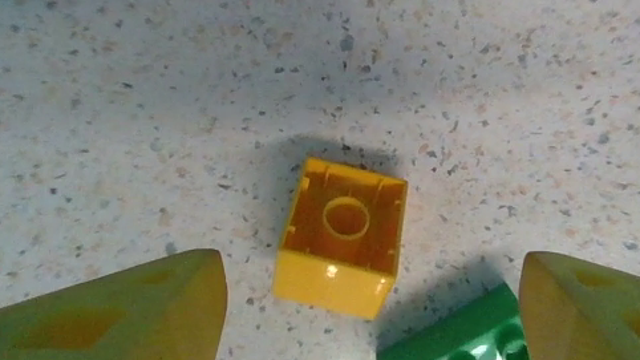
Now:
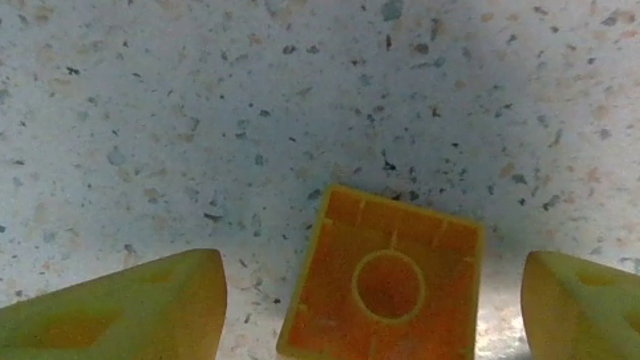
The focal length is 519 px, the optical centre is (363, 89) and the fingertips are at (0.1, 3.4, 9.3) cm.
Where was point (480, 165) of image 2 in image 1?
[405, 145]
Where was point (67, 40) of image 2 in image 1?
[124, 64]
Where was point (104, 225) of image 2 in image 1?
[145, 194]
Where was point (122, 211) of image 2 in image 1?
[159, 184]
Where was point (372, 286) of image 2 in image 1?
[335, 220]
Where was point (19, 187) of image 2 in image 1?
[83, 169]
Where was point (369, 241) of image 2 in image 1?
[333, 194]
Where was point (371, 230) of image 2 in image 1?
[334, 188]
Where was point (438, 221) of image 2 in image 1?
[378, 179]
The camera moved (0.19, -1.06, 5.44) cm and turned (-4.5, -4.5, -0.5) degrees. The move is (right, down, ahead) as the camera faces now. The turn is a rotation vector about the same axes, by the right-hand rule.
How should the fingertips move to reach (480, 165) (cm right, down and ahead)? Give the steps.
In image 1: (405, 145)
Lens distortion: small
Without the rotation = (405, 145) rotated by (4.5, 4.5, 0.5) degrees = (446, 105)
Disparity in y = 105 - 165 = -60 px
Pixels from centre = 105 - 89 = 16 px
Depth = (focal length × move down - pixels from centre × move ahead) / disparity = (519 × (-1.06) - 16 × 5.44) / (-60) = (-550.14 - 87.04) / (-60) = -637.18 / (-60) = 10.6 cm
Right of the camera = (x - centre x) × depth / focal length = (480 - 363) × 10.6 / 519 = 2.4 cm
Down from the camera = (y - centre y) × depth / focal length = (165 - 89) × 10.6 / 519 = 1.6 cm
Offset = (right, down, depth) - fingertips = (2.4, 1.6, 10.6) - (0.1, 3.4, 9.3) = (2.3, -1.8, 1.3) cm
Between the fingers? no
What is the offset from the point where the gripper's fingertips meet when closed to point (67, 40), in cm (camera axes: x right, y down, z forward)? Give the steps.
In image 1: (124, 64)
Lens distortion: small
Without the rotation = (124, 64) rotated by (4.5, 4.5, 0.5) degrees = (171, 22)
Disparity in x = 171 - 67 = 104 px
Pixels from centre = 171 - 363 = -192 px
Depth = (focal length × move right - pixels from centre × move ahead) / disparity = (519 × 0.19 - (-192) × 5.44) / 104 = (98.61 - (-1044.48)) / 104 = 1143.09 / 104 = 11.0 cm
Right of the camera = (x - centre x) × depth / focal length = (67 - 363) × 11.0 / 519 = -6.3 cm
Down from the camera = (y - centre y) × depth / focal length = (40 - 89) × 11.0 / 519 = -1.0 cm
Offset = (right, down, depth) - fingertips = (-6.3, -1.0, 11.0) - (0.1, 3.4, 9.3) = (-6.4, -4.4, 1.7) cm
Between the fingers? no
